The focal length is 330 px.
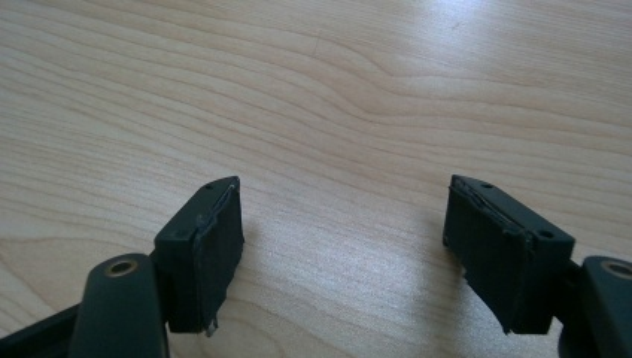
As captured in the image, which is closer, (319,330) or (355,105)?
(319,330)

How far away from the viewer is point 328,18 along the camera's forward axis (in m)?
0.167

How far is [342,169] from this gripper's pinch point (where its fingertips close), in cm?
1.4

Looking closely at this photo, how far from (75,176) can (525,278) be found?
0.478ft

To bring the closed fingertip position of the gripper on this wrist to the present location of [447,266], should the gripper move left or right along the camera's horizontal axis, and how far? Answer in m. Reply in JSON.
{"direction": "right", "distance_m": 0.034}

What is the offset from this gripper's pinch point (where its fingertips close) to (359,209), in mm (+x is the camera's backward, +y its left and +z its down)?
(-2, -7, 4)

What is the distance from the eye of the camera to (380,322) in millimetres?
96

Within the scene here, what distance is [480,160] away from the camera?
125 millimetres

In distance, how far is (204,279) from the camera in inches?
2.63

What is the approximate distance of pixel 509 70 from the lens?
0.148m

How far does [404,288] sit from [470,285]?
0.75 inches

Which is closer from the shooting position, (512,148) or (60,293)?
(60,293)

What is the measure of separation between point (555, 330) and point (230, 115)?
0.128 meters

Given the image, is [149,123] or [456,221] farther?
[149,123]

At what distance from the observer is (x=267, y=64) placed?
0.150 meters

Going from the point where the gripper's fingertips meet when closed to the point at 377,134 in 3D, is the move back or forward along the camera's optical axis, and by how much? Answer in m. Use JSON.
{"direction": "forward", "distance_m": 0.018}

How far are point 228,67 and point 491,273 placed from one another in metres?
0.132

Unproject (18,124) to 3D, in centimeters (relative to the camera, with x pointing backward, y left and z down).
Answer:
(-13.3, 12.3, -2.2)

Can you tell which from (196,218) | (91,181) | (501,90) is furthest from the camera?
(501,90)

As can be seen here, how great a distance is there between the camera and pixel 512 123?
0.133 metres

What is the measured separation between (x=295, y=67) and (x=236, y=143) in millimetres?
48

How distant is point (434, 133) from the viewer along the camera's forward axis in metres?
0.131

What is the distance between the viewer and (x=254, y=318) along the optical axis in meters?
0.097

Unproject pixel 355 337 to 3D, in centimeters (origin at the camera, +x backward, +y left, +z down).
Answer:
(-9.4, -1.2, 4.7)

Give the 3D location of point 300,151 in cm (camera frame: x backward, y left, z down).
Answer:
(-12.6, 0.6, -1.1)

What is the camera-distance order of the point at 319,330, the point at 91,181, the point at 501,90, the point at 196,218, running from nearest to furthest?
the point at 196,218 → the point at 319,330 → the point at 91,181 → the point at 501,90

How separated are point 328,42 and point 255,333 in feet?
0.428
